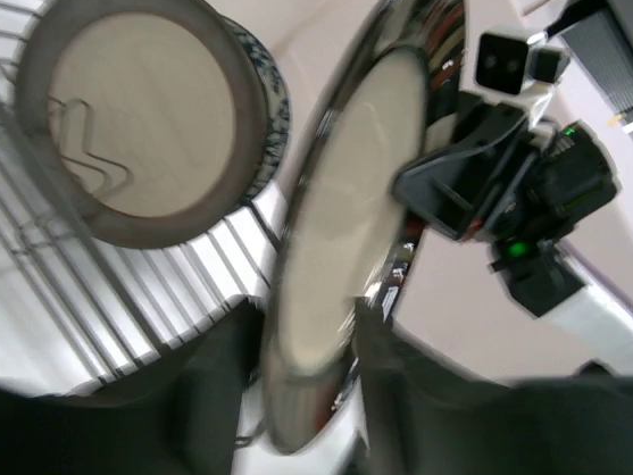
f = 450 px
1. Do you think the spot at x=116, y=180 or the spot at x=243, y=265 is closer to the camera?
the spot at x=116, y=180
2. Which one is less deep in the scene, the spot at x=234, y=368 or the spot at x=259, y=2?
the spot at x=234, y=368
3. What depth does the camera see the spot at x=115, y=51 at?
382 mm
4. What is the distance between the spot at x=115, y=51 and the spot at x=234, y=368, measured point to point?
366 mm
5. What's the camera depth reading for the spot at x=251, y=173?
417 mm
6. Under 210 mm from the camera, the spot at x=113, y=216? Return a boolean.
false
